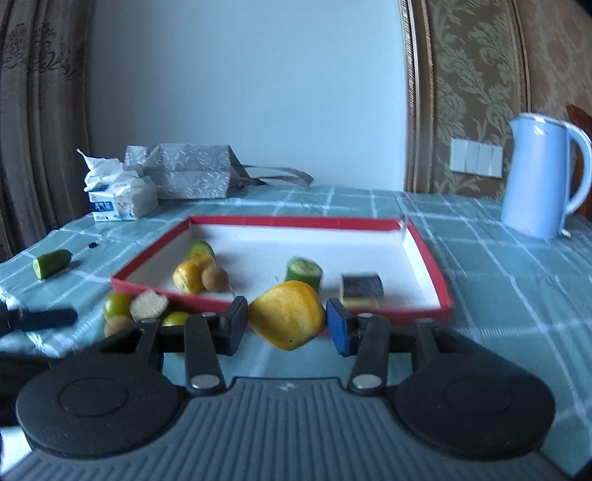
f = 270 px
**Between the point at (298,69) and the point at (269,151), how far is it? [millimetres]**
272

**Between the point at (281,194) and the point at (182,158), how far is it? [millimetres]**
240

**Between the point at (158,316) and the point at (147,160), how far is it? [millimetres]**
507

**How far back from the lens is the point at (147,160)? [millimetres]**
575

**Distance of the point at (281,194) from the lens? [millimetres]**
617

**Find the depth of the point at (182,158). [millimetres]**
577

